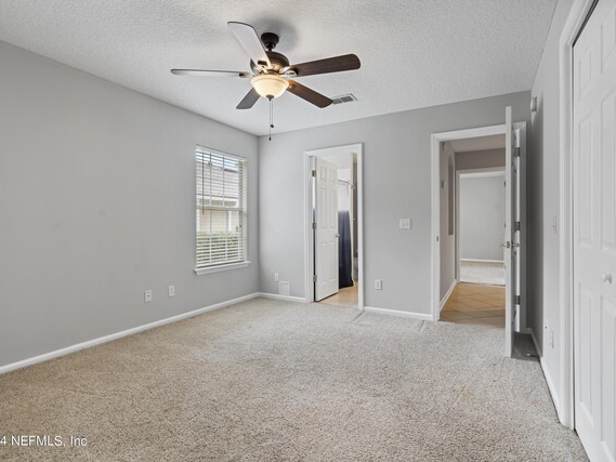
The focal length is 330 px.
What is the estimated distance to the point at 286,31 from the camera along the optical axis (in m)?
2.40

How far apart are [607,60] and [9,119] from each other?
373 cm

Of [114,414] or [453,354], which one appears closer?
[114,414]

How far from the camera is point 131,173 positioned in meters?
3.46

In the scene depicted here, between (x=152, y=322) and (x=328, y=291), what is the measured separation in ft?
8.37

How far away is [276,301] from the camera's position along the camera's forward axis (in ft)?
16.0

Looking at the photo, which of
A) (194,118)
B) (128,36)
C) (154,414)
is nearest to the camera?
(154,414)

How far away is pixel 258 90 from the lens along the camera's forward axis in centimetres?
242

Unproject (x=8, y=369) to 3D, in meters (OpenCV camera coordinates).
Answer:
(-2.28, 1.06, 2.57)

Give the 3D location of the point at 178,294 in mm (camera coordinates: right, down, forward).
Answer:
(-1531, 755, 3954)

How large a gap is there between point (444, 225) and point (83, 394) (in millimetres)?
4383

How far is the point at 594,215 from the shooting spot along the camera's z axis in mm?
1451

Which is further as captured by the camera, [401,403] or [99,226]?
[99,226]

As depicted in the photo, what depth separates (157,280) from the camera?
372cm

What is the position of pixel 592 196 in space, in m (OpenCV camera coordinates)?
(1.28, -0.16, 1.47)

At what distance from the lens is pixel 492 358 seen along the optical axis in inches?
108

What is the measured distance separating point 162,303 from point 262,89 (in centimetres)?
265

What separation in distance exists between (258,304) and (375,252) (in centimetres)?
178

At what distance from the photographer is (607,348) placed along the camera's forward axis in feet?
4.32

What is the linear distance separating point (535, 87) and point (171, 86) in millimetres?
3468

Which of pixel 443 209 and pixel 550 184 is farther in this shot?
pixel 443 209

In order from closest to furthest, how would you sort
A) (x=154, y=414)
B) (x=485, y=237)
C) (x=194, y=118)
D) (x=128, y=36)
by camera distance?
(x=154, y=414) < (x=128, y=36) < (x=194, y=118) < (x=485, y=237)

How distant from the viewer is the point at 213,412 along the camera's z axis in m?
2.00
